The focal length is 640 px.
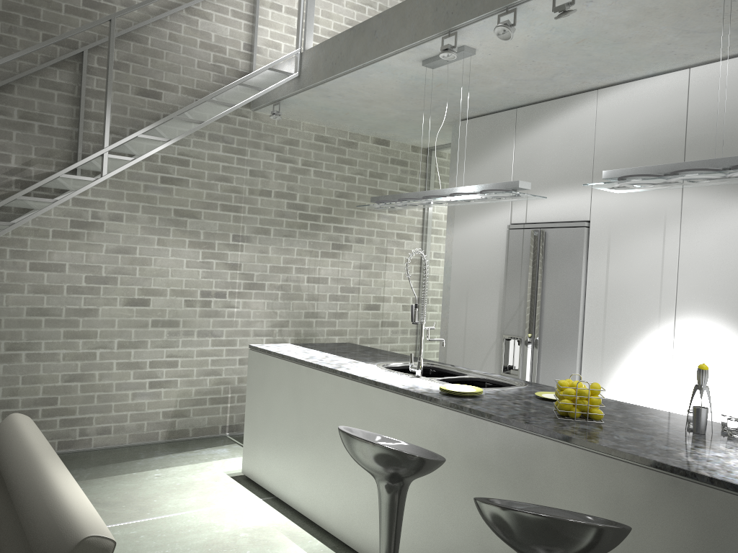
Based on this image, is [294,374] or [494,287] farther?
[494,287]

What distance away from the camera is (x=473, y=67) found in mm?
4347

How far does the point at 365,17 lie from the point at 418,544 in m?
5.28

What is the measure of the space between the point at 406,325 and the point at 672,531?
16.4ft

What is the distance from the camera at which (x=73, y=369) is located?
5.08 m

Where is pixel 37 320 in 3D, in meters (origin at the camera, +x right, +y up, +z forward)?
(-2.55, -0.34, 4.92)

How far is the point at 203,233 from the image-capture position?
5.66 meters

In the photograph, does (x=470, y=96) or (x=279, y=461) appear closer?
(x=279, y=461)

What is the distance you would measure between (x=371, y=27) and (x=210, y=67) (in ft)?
6.33

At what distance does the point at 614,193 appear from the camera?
446 cm

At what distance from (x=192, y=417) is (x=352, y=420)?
2562 millimetres

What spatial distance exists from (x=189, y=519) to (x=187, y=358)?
6.42 feet

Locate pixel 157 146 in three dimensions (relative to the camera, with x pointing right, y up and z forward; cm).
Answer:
(-159, 98, 479)

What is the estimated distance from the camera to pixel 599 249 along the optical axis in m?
4.54

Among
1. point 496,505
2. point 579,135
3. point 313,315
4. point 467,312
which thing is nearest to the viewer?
point 496,505

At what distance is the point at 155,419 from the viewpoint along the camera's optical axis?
547 cm

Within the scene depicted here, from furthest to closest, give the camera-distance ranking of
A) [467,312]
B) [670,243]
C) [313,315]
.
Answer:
[313,315]
[467,312]
[670,243]

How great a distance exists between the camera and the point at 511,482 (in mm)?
2656

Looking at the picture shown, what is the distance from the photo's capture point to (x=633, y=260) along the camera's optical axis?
4322 millimetres

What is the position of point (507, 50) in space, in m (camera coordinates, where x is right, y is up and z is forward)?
(0.87, 1.41, 3.99)

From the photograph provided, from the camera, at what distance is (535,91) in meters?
4.82

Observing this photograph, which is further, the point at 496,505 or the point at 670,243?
the point at 670,243

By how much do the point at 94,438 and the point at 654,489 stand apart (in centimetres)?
445
